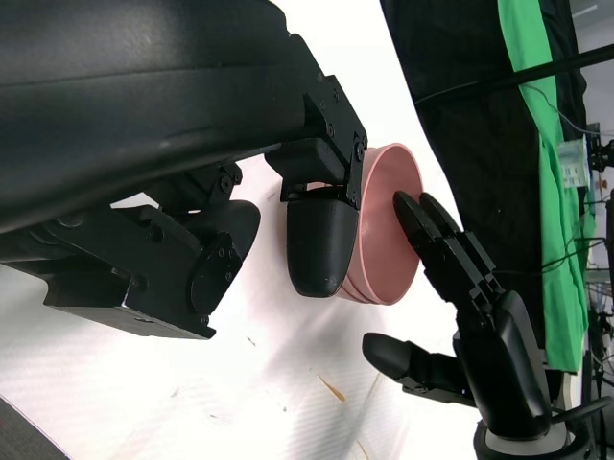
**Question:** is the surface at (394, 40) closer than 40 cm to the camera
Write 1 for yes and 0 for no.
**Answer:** 0

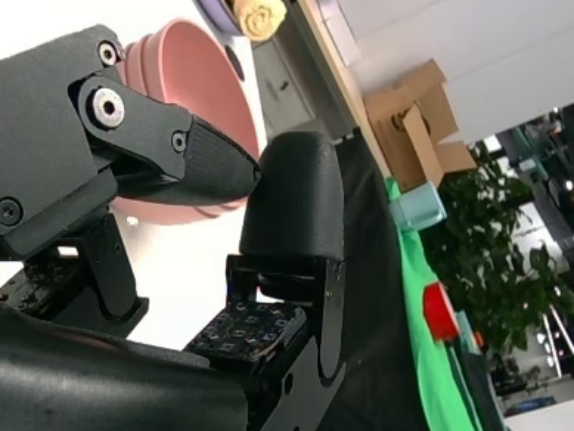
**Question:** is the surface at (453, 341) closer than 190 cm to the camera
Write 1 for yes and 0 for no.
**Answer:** 1

